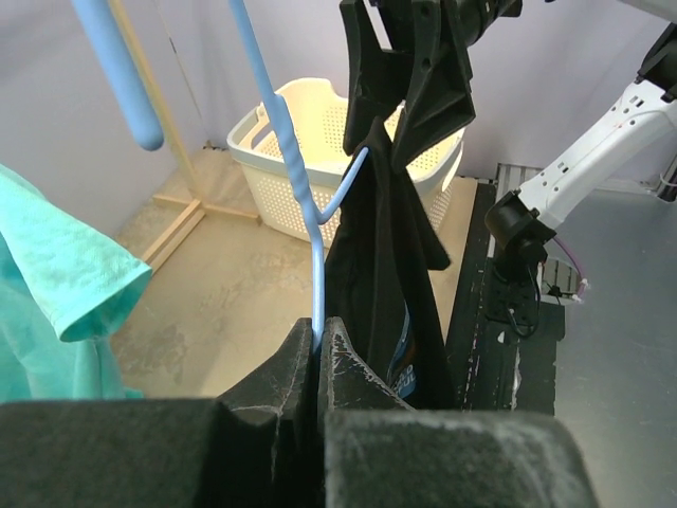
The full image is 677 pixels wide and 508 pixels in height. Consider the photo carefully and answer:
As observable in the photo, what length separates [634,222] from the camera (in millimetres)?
727

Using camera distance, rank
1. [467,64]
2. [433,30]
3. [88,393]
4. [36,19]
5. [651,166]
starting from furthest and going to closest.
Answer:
[651,166]
[36,19]
[88,393]
[467,64]
[433,30]

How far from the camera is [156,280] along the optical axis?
75.7 centimetres

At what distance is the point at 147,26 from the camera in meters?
0.861

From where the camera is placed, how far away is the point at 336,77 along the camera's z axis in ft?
2.811

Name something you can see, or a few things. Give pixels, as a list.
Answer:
- blue hanger (288, 159)
- black t-shirt (381, 265)

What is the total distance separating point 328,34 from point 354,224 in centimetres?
67.3

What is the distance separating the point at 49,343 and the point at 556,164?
626 mm

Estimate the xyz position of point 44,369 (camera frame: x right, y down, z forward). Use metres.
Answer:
(-0.320, 0.120, 0.435)

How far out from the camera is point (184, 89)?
0.988m

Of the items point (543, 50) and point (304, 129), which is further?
point (304, 129)

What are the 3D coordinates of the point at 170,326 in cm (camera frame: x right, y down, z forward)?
(-28.9, 11.5, 68.4)

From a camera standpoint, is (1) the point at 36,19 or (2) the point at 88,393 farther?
(1) the point at 36,19

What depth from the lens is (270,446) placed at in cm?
4.5

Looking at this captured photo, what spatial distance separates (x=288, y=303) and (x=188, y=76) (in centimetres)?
64.7

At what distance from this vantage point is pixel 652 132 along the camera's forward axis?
0.467 metres

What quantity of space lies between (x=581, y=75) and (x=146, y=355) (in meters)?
0.856

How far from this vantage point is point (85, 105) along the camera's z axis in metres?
0.757
